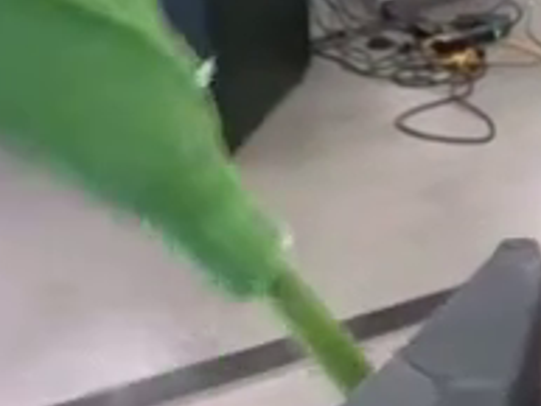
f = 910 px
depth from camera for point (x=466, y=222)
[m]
Estimated at 1.899m.
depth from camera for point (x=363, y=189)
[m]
Estimated at 2.052m.
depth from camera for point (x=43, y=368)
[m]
Estimated at 1.654m.
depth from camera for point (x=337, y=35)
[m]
Estimated at 2.839m.
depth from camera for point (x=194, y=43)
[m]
Estimated at 2.049m.
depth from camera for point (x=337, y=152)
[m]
Estimated at 2.220m.
